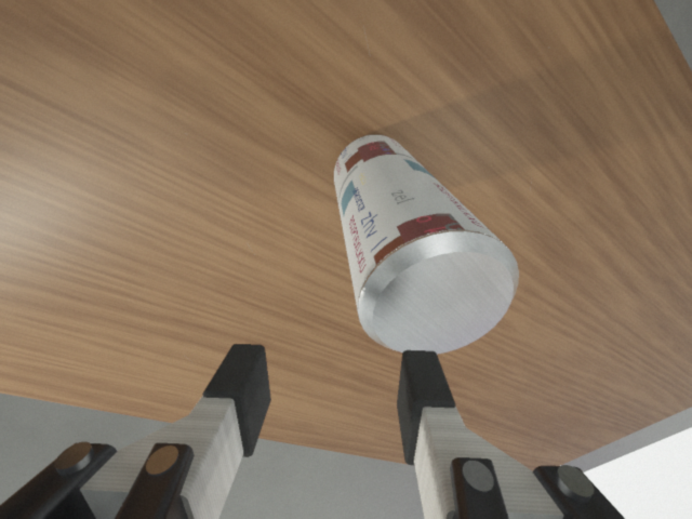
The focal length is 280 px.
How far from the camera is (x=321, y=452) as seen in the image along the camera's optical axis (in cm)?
229.6

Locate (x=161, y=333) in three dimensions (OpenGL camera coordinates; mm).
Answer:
(-175, -70, -268)

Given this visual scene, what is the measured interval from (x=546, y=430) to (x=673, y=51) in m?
0.547

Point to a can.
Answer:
[417,253]

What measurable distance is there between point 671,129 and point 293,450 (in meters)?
2.655

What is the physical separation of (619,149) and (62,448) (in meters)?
2.982

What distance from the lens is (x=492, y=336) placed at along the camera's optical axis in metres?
0.320

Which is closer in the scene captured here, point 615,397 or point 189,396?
point 189,396

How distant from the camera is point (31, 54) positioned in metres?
0.146

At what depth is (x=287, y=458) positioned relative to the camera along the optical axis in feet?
7.558

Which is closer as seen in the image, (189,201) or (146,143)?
(146,143)

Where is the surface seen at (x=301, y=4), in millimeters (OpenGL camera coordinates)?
(-23, 131, -145)

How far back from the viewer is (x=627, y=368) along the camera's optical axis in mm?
391

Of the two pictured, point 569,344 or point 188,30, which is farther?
point 569,344

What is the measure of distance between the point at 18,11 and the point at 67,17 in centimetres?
2.1

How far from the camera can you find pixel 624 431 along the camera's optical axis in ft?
1.723

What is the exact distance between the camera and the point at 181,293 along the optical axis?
24.3cm

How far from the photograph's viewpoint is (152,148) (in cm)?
17.7
